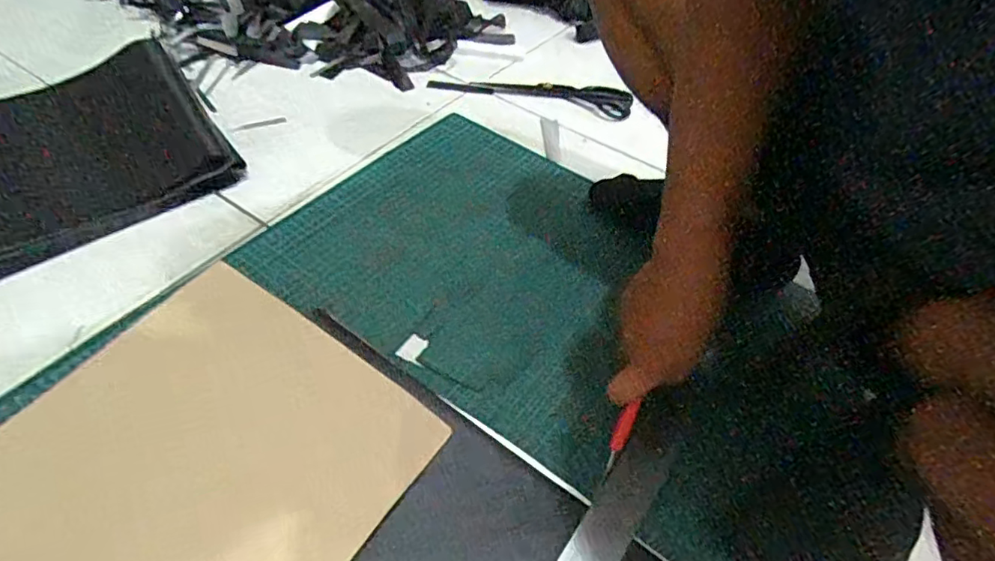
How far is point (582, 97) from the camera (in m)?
0.849
